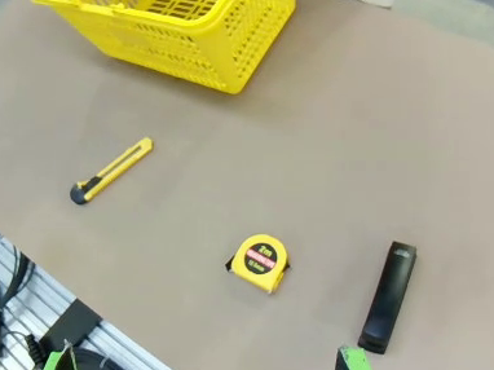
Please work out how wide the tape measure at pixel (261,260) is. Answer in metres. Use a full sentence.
From the image, the width of the tape measure at pixel (261,260) is estimated at 0.060 m.

